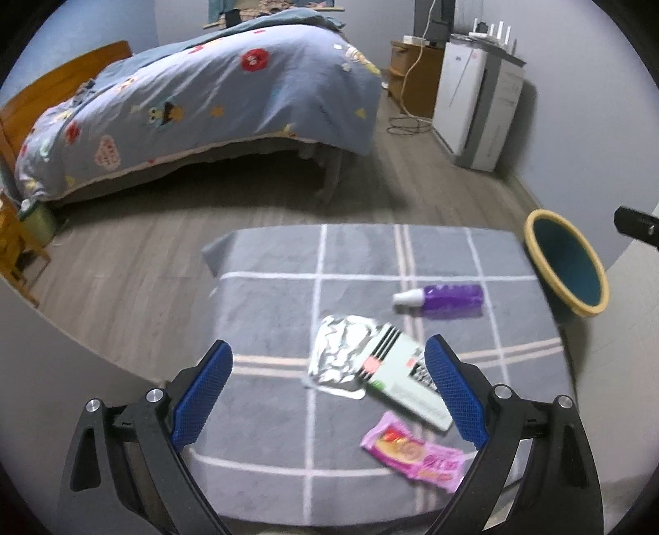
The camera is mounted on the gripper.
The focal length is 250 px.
[INFO] the foil pack at (339,353) distance from lens: 0.277 m.
[INFO] how much farther the bottle at (441,297) is than the wrapper at (414,453): 0.102 m.
[INFO] sensor-to-pixel (134,380) distance: 0.301 m.
[INFO] pixel (233,107) distance from viewpoint: 0.565 m.
[INFO] estimated depth of the desk at (268,313): 0.309 m.
